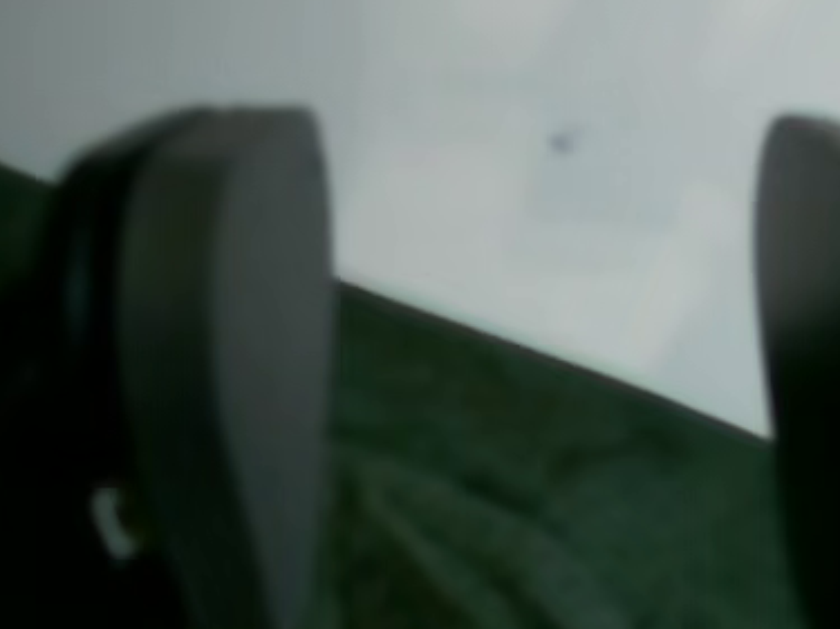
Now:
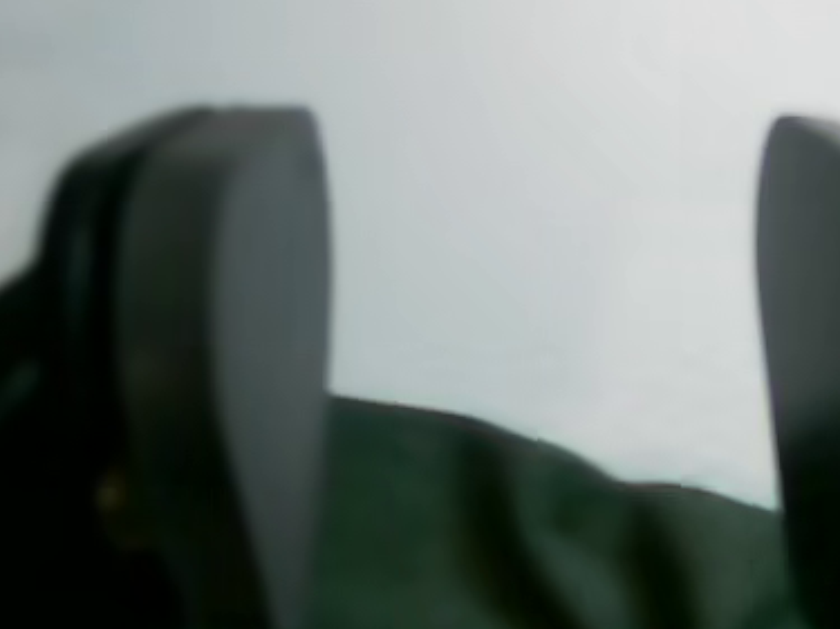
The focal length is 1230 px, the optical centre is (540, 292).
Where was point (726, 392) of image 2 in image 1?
out of view
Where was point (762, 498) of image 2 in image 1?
out of view
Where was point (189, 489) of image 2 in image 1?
on the gripper
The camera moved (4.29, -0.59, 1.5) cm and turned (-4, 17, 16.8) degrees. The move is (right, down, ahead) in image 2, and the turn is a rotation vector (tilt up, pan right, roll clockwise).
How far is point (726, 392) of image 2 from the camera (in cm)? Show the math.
Same point in image 1: out of view, so can't triangulate
Depth by eye: about 22.0 cm
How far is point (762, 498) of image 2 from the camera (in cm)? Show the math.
Same point in image 1: out of view, so can't triangulate
Depth by eye: about 21.7 cm
